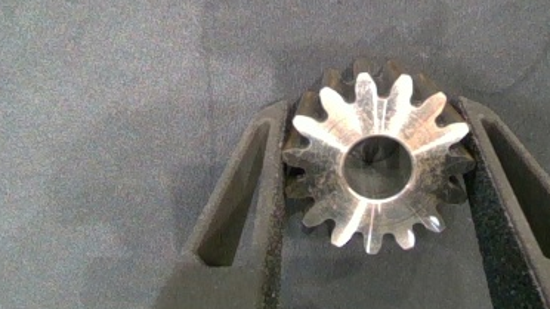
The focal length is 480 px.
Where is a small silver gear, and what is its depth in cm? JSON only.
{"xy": [371, 178], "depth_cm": 11.0}
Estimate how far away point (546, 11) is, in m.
0.12
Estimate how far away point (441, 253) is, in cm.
13.7
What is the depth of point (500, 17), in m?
0.12
